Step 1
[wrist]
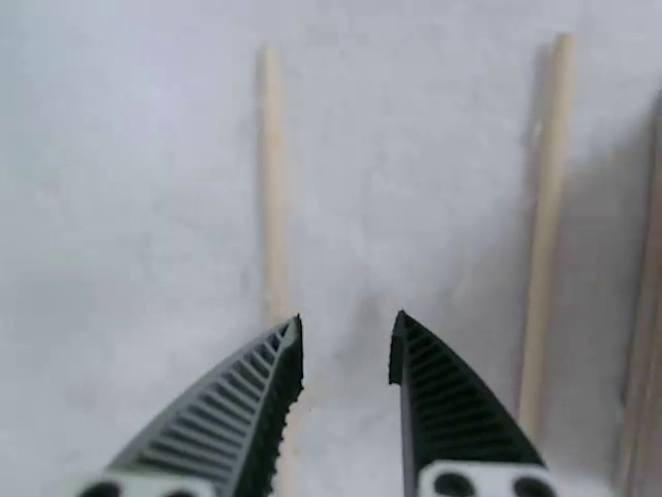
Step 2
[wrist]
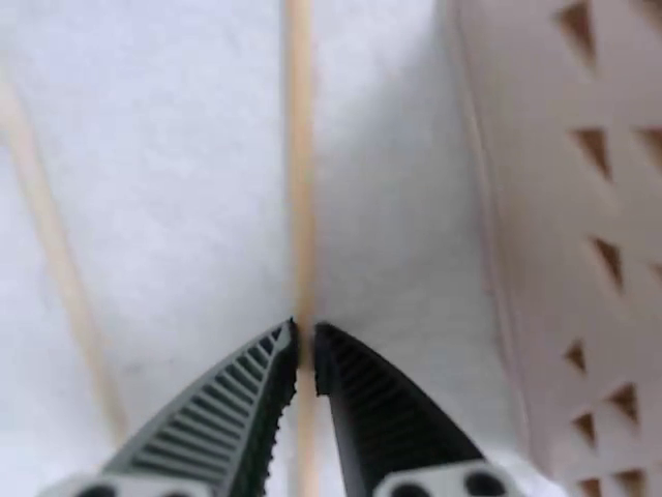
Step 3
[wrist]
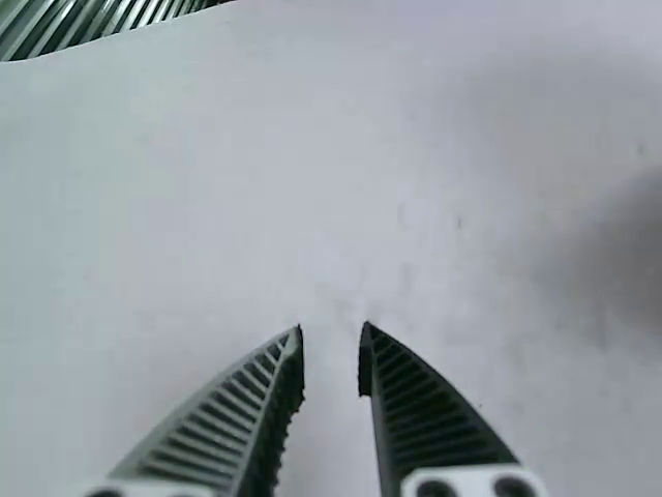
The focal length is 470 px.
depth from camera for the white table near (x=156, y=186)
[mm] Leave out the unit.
289
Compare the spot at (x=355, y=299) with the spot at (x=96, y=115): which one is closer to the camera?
spot at (x=355, y=299)
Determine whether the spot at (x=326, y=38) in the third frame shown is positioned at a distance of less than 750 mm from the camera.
yep
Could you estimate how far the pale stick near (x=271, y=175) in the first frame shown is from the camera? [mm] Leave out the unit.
132
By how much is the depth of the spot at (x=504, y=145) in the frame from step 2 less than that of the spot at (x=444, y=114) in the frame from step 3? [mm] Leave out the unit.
151
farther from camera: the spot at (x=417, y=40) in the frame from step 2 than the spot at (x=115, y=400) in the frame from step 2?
nope
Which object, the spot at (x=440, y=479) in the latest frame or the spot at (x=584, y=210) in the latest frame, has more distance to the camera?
spot at (x=584, y=210) in the latest frame
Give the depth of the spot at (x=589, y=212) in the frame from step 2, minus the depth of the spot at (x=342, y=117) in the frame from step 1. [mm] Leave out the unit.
-58
